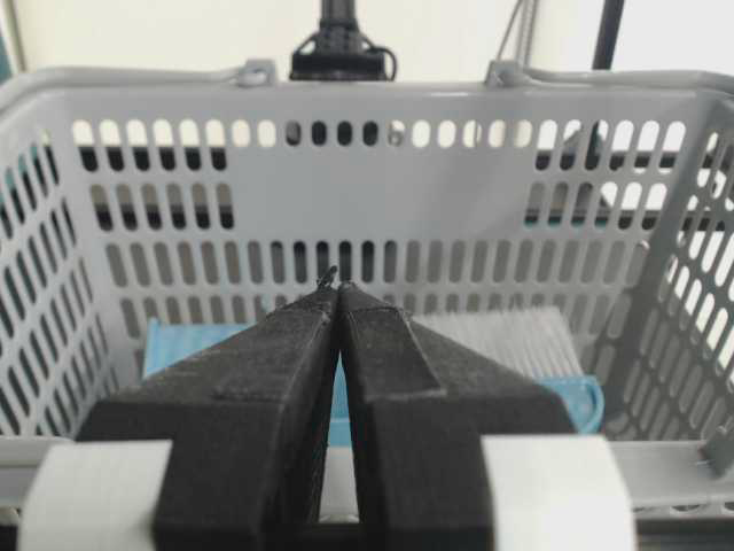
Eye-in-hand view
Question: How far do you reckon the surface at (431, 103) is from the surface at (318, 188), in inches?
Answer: 3.7 in

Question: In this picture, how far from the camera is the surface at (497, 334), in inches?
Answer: 19.7 in

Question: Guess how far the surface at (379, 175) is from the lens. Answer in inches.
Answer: 18.8 in

